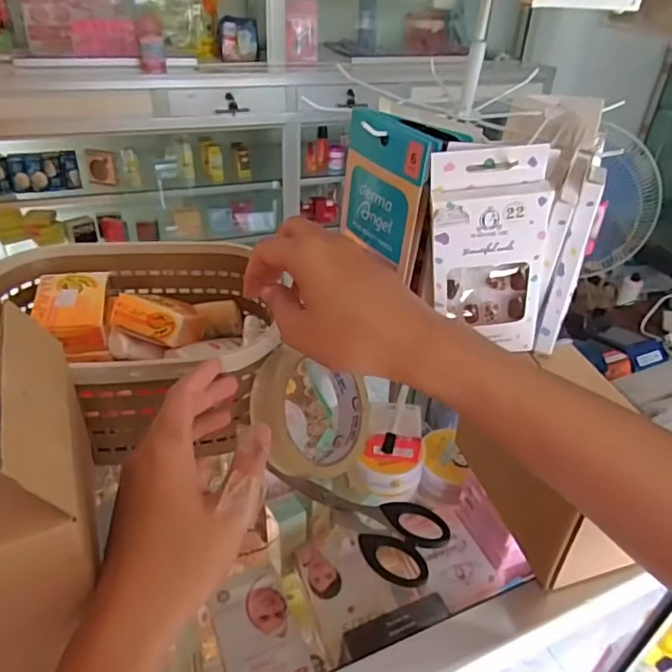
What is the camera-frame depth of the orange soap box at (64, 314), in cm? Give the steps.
Opposite edges: (69, 273), (70, 355)
Real size across the line of sight ≈ 6.4 cm
Apparent size = sqrt((70 - 69)^2 + (355 - 273)^2) = 82 px
Focal length ≈ 570 px
Depth = focal length * real size / apparent size = 570 * 6.4 / 82 = 44.5 cm
